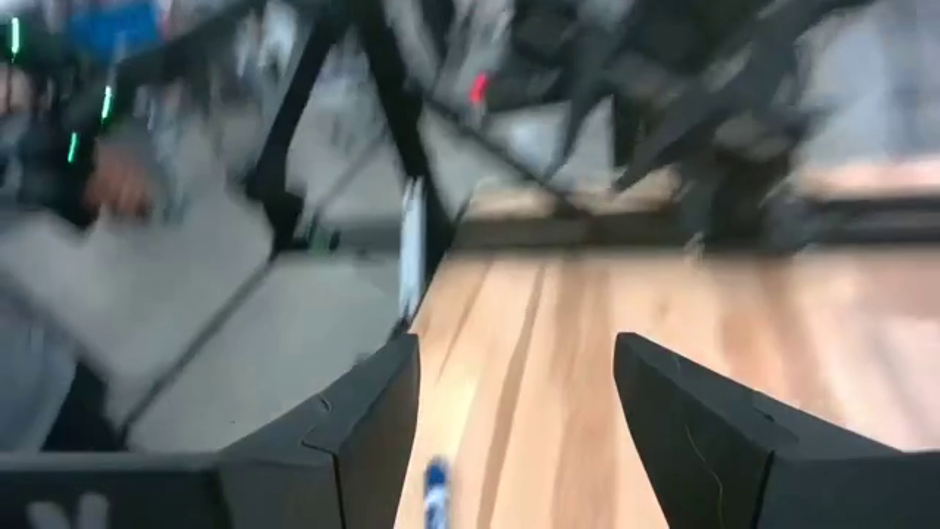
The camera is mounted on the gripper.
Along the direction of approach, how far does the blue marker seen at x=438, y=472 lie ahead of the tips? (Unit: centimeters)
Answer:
~20 centimeters
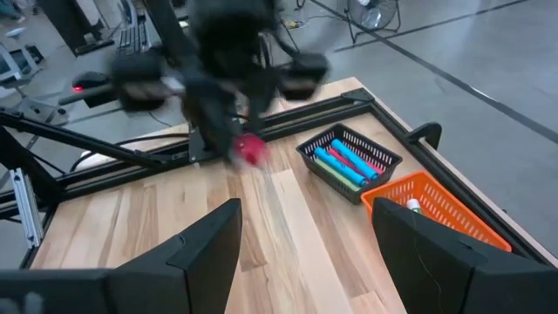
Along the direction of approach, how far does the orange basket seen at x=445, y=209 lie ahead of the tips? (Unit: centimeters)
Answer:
~26 centimeters
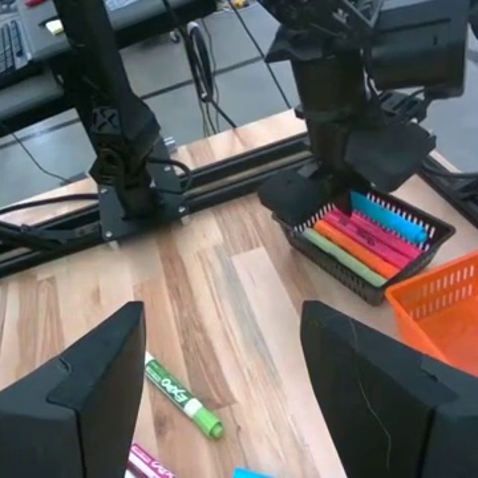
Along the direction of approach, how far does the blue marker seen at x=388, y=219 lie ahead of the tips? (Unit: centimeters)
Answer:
~37 centimeters
